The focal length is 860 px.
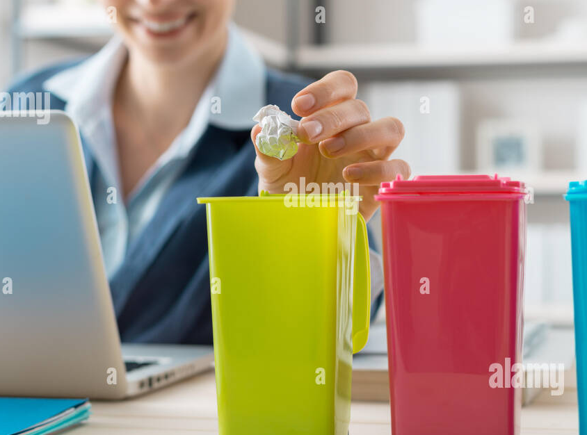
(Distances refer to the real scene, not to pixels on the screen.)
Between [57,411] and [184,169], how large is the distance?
854mm

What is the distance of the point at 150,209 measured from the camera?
1.53 meters

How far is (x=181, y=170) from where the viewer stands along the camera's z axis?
1.53m

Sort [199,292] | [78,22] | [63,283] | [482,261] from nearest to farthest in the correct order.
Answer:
[482,261] → [63,283] → [199,292] → [78,22]

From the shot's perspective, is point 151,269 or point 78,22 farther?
point 78,22

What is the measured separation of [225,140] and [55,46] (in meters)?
1.20

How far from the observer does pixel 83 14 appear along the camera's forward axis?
89.8 inches

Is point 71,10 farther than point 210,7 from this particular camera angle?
Yes

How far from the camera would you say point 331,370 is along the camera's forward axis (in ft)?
1.91

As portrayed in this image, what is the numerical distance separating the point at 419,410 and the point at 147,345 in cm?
73

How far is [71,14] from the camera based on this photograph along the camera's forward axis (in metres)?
2.29

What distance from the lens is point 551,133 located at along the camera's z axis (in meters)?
2.77

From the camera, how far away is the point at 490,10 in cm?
258

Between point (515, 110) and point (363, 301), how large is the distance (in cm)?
231

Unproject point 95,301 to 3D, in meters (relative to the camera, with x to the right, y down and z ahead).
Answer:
(-0.17, 0.07, 0.76)

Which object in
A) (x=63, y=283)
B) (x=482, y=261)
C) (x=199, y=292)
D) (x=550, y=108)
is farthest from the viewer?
(x=550, y=108)

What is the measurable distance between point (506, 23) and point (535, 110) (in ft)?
1.12

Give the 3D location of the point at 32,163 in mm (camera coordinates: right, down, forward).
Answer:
(-221, -46, 734)

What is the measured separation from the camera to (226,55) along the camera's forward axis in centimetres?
165

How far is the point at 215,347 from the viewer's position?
2.00 ft

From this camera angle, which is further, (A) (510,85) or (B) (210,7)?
(A) (510,85)

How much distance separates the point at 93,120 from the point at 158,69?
0.61 ft

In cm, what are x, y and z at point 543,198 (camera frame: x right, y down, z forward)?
(82, -6, 278)
